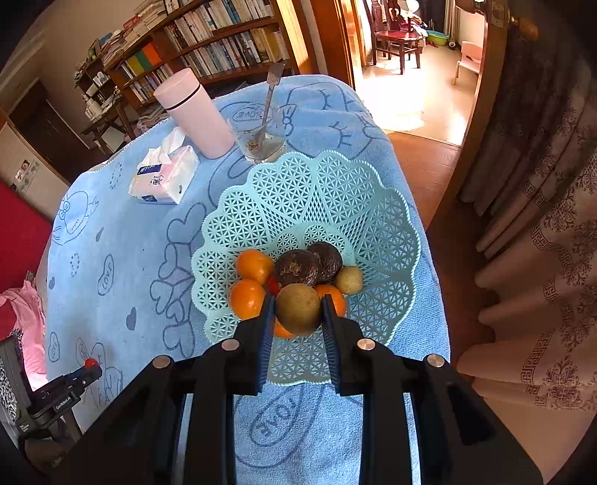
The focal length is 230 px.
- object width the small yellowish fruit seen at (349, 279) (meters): 0.024
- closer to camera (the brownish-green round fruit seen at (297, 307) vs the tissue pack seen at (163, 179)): brownish-green round fruit
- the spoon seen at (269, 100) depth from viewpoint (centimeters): 26.5
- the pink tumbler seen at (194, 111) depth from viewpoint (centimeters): 26.0
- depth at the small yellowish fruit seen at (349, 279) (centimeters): 18.7
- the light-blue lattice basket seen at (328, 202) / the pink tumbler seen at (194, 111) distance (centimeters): 22.8
